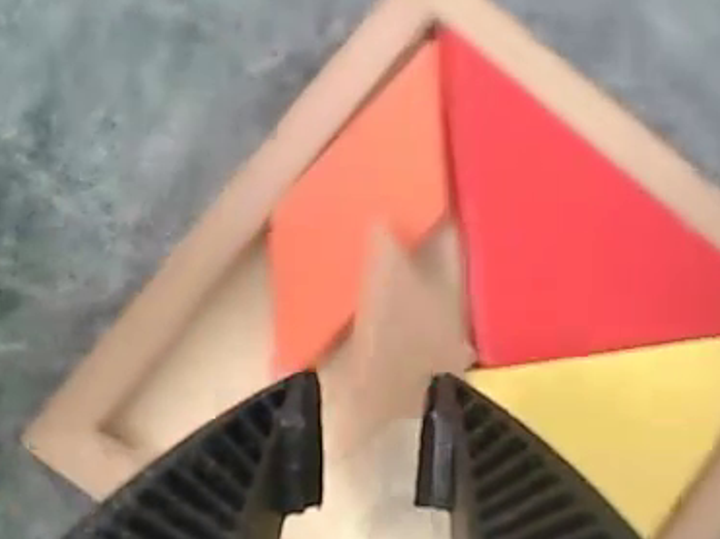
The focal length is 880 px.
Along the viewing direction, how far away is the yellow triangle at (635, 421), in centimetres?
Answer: 17.7
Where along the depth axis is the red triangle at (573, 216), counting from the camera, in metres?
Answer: 0.179
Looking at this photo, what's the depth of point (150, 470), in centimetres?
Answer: 10.6
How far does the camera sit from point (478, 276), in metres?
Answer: 0.176
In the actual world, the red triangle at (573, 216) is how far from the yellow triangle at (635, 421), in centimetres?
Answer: 4.3
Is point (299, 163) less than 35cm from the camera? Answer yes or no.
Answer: yes
